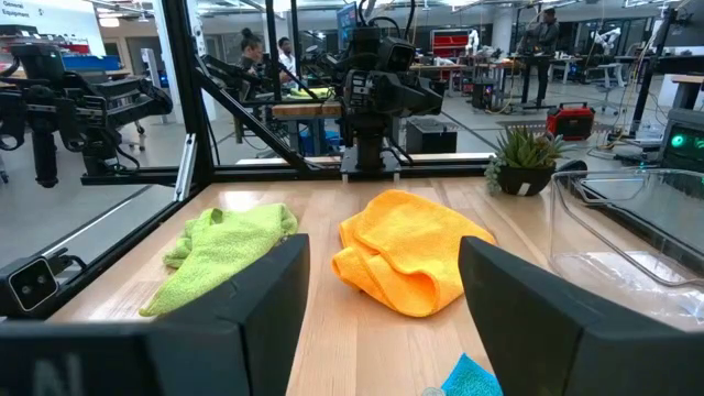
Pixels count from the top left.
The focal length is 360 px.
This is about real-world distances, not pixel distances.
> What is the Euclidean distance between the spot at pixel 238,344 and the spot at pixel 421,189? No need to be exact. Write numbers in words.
six hundred fifty-three millimetres
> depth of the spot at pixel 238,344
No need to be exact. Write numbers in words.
sixty-four millimetres
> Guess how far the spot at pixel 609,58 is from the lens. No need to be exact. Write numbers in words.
four thousand six hundred thirty millimetres
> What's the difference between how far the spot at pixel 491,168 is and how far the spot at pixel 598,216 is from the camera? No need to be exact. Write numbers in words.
one hundred fourteen millimetres
